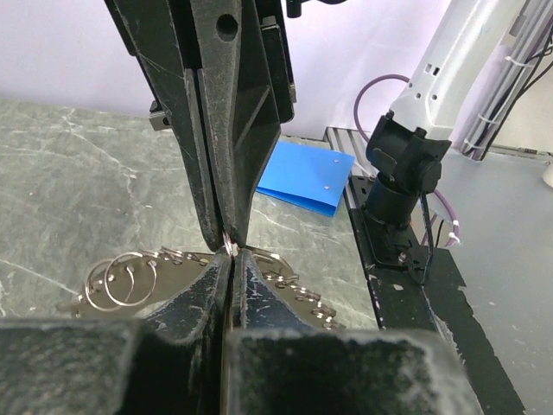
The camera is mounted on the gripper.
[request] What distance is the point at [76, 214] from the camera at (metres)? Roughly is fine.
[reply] It's about 0.45m away.
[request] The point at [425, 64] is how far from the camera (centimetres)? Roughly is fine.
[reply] Roughly 42cm.
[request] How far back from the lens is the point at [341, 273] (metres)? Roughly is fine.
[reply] 0.45m or so.
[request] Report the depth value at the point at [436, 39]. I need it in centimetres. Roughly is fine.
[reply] I'd say 41cm.
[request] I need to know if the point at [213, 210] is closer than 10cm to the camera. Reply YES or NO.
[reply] NO
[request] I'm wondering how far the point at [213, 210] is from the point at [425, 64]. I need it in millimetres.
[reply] Roughly 376mm in a straight line.
